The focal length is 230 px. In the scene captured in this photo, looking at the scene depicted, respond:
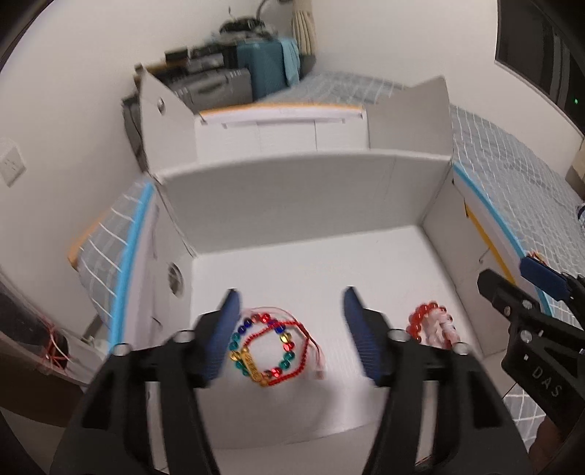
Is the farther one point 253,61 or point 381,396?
point 253,61

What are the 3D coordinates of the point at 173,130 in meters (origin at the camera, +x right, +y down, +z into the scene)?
(-0.151, -0.142, 0.236)

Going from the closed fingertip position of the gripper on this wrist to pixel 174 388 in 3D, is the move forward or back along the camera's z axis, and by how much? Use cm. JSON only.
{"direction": "back", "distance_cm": 8.2}

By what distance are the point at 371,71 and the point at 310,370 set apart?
128.9 centimetres

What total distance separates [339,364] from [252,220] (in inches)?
6.83

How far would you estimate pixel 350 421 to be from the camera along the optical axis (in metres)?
0.153

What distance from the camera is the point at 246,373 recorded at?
0.582 feet

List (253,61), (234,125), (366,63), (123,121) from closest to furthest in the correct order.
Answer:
(234,125) → (123,121) → (253,61) → (366,63)

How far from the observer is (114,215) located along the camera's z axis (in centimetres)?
31.1

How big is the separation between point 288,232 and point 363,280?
105 mm

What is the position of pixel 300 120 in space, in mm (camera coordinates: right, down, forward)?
(18, -229, 389)

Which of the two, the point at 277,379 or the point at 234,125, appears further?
the point at 234,125

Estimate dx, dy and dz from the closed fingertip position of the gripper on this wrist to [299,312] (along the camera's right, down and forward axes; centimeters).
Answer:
(0.9, 4.0, 9.5)

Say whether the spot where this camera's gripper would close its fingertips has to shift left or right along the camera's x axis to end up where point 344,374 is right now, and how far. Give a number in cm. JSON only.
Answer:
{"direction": "right", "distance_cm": 5.2}

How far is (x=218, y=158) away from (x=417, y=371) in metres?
0.419

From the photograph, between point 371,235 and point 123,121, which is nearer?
point 371,235

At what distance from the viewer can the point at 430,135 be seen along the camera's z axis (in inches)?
9.67

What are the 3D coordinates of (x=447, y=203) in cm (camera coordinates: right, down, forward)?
(20.5, -4.8, 24.0)

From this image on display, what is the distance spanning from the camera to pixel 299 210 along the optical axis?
0.241m

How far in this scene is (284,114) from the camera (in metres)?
0.380

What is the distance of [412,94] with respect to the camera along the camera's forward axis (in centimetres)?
25.6

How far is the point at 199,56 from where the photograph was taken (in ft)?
1.927

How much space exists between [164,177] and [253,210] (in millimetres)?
96

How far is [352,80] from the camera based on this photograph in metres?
0.849

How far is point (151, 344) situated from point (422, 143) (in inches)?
15.34

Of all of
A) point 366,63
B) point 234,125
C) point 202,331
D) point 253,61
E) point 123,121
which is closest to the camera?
point 202,331

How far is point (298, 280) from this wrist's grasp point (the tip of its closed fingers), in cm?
11.9
